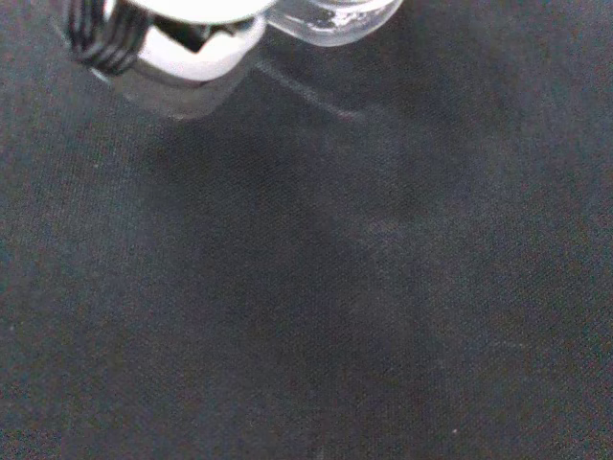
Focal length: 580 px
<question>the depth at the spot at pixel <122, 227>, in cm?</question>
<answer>12.7 centimetres</answer>
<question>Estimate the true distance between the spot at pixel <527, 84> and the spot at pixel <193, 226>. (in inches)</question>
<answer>3.9 inches</answer>
